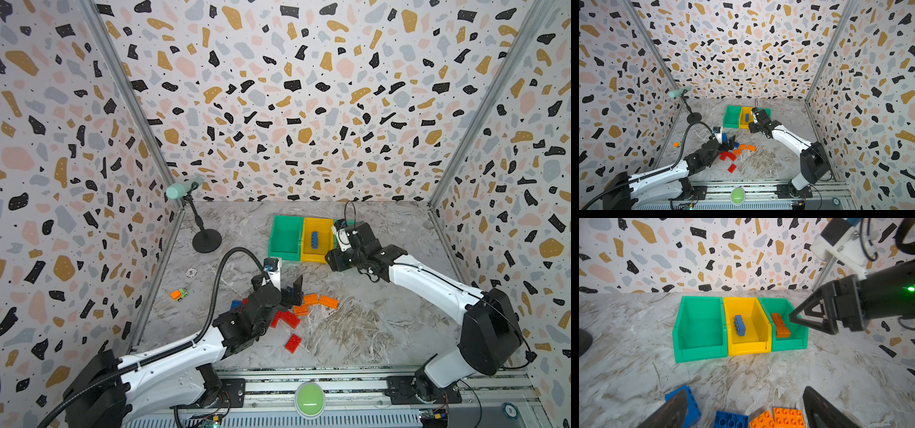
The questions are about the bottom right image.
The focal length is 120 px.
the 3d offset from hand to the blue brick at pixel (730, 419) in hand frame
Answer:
Left 2.6cm, down 15.2cm and forward 5.9cm
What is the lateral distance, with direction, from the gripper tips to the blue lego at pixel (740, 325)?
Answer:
Left 1.5cm
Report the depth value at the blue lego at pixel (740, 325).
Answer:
37.0cm
